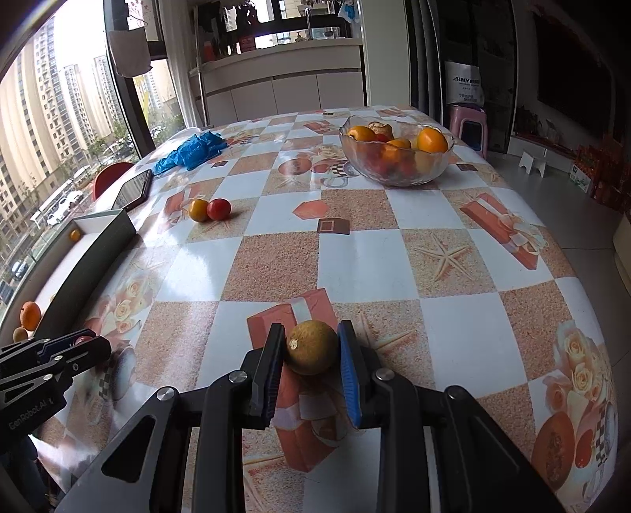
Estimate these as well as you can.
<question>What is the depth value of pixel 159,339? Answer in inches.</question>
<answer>Approximately 5.4 in.</answer>
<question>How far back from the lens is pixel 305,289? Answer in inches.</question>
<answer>Approximately 6.0 in.</answer>
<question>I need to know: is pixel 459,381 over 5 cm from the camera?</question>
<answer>Yes.</answer>
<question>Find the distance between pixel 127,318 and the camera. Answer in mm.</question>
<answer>Approximately 151 mm.</answer>
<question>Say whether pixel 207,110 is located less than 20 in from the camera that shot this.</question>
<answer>No.</answer>
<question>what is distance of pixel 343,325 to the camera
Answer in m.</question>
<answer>Approximately 0.114 m.</answer>
